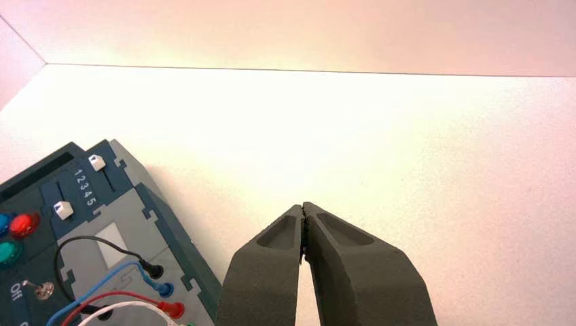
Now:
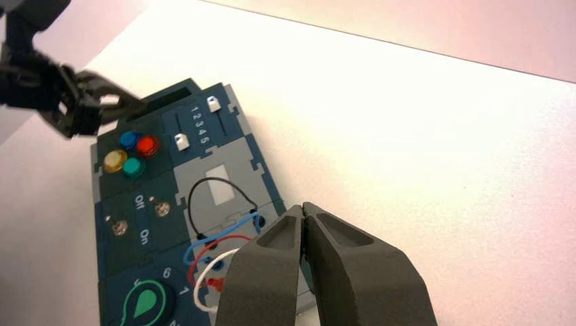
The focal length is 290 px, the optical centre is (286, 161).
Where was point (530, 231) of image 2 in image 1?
[421, 208]
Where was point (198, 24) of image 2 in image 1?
[86, 88]
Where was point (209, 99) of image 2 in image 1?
[91, 158]
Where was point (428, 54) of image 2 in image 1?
[308, 75]
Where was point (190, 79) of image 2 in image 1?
[71, 143]
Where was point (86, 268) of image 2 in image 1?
out of view
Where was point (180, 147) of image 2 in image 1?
[62, 216]
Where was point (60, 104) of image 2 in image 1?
out of view
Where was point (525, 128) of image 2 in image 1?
[398, 120]
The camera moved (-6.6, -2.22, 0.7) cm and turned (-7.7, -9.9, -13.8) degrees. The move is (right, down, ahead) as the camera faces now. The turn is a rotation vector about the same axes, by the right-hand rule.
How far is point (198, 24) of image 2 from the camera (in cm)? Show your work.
In image 1: (86, 88)
Lens distortion: small
With the camera's turn undone = (86, 88) rotated by (7.7, 9.9, 13.8) degrees = (170, 15)
Parallax in x = 170 - 198 = -28 px
Pixels from centre = 170 - 286 = -116 px
Depth = (focal length × move right - pixels from centre × move ahead) / parallax = (290 × (-6.6) - (-116) × 0.7) / (-28) = (-1914 - (-81.2)) / (-28) = -1832.8 / (-28) = 65.5 cm
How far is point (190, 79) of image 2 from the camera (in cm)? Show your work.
In image 1: (71, 143)
Lens distortion: small
With the camera's turn undone = (71, 143) rotated by (7.7, 9.9, 13.8) degrees = (149, 66)
Parallax in x = 149 - 190 = -41 px
Pixels from centre = 149 - 286 = -137 px
Depth = (focal length × move right - pixels from centre × move ahead) / parallax = (290 × (-6.6) - (-137) × 0.7) / (-41) = (-1914 - (-95.9)) / (-41) = -1818.1 / (-41) = 44.3 cm
